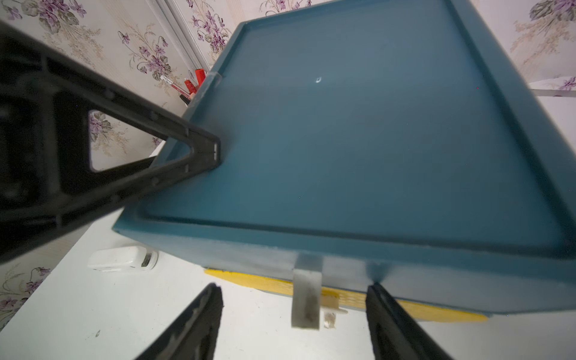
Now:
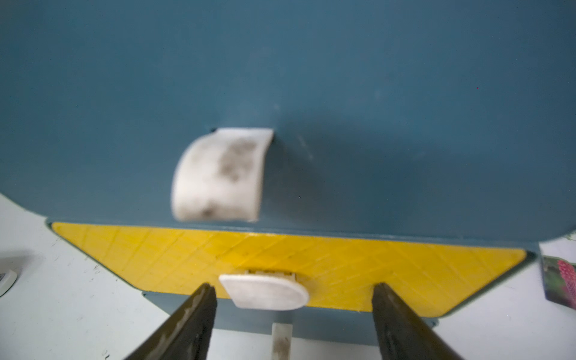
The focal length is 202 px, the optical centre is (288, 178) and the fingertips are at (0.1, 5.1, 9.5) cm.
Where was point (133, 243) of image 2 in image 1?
[244, 277]
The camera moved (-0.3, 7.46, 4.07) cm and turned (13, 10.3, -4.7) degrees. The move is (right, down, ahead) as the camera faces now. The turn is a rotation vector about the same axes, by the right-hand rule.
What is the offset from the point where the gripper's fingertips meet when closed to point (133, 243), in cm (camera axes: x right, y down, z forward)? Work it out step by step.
Same point in image 1: (244, 277)
Lens distortion: small, but non-square pixels can throw off triangulation
Depth ~ 8.8 cm
Right of the camera ~ -6.8 cm
Down from the camera ~ 2.6 cm
Offset = (right, down, depth) - fingertips = (-6.8, 2.6, 8.8) - (0.1, 5.1, 9.5) = (-6.9, -2.5, -0.7) cm
Would closing now pinch that exact spot? no
